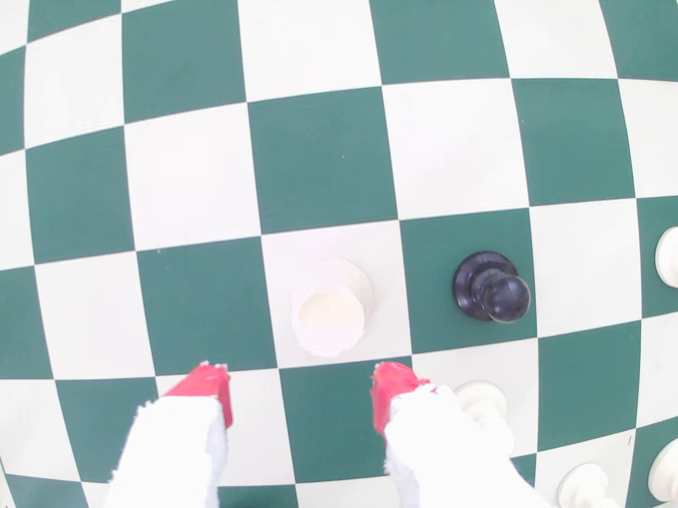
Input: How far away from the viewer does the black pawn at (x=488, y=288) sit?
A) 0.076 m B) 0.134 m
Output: B)
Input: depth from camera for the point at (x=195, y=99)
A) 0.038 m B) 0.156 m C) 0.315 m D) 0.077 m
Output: B)
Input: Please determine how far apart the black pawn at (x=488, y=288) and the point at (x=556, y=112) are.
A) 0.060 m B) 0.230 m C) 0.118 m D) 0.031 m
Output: A)
